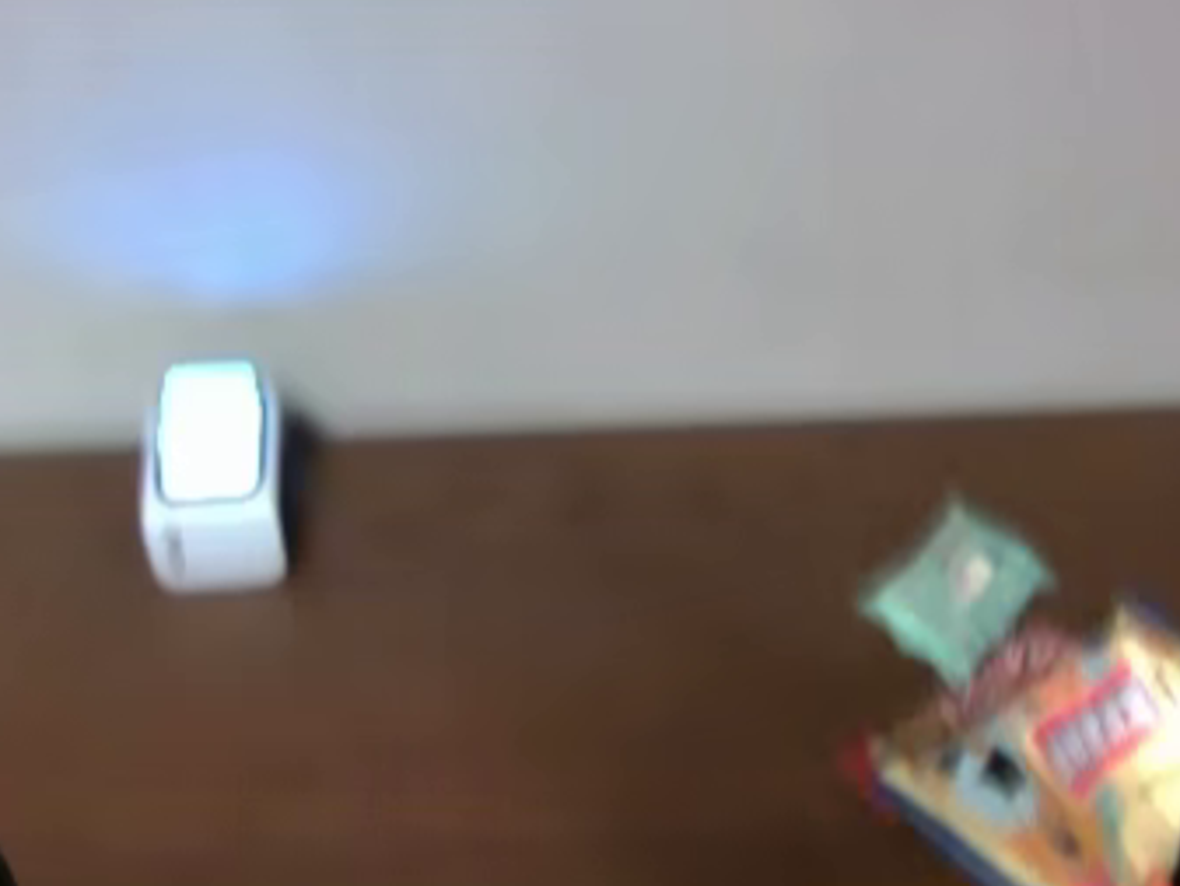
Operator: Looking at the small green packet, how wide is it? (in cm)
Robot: Best guess: 7.2 cm.
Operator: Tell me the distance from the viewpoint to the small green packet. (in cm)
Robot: 70.0 cm.
